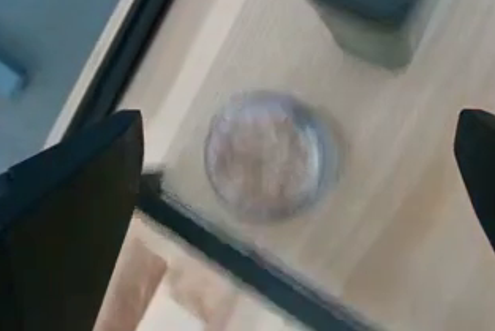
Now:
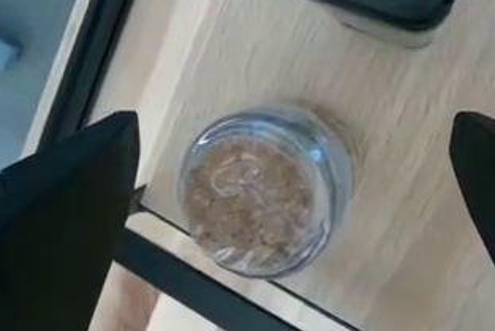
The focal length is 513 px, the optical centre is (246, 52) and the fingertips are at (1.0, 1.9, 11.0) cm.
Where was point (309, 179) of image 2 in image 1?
[307, 154]
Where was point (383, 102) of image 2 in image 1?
[365, 112]
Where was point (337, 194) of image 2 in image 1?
[325, 174]
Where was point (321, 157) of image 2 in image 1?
[317, 141]
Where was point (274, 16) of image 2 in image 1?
[285, 34]
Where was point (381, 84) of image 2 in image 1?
[365, 98]
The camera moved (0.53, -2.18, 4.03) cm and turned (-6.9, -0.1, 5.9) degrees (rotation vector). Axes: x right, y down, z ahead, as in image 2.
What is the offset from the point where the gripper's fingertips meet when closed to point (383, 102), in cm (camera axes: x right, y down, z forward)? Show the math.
Same point in image 1: (365, 112)
Lens distortion: small
With the camera's turn undone = (365, 112) rotated by (6.9, 0.1, -5.9) degrees = (368, 38)
Shift in y = 38 - 102 = -64 px
Pixels from centre = 38 - 52 = -14 px
Depth = (focal length · move down - pixels from centre · move ahead) / shift = (513 · (-2.18) - (-14) · 4.03) / (-64) = (-1118.34 - (-56.42)) / (-64) = -1061.92 / (-64) = 16.6 cm
Right of the camera = (x - centre x) · depth / focal length = (383 - 246) · 16.6 / 513 = 4.4 cm
Down from the camera = (y - centre y) · depth / focal length = (102 - 52) · 16.6 / 513 = 1.6 cm
From the fingertips = (right, down, depth) - fingertips = (4.4, 1.6, 16.6) - (1.0, 1.9, 11.0) = (3.4, -0.3, 5.6) cm
Between the fingers? no
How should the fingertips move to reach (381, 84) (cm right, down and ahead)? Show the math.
Same point in image 1: (365, 98)
Lens distortion: small
With the camera's turn undone = (365, 98) rotated by (6.9, 0.1, -5.9) degrees = (367, 24)
Shift in y = 24 - 84 = -60 px
Pixels from centre = 24 - 52 = -28 px
Depth = (focal length · move down - pixels from centre · move ahead) / shift = (513 · (-2.18) - (-28) · 4.03) / (-60) = (-1118.34 - (-112.84)) / (-60) = -1005.5 / (-60) = 16.8 cm
Right of the camera = (x - centre x) · depth / focal length = (381 - 246) · 16.8 / 513 = 4.4 cm
Down from the camera = (y - centre y) · depth / focal length = (84 - 52) · 16.8 / 513 = 1.0 cm
From the fingertips = (right, down, depth) - fingertips = (4.4, 1.0, 16.8) - (1.0, 1.9, 11.0) = (3.4, -0.9, 5.8) cm
Between the fingers? no
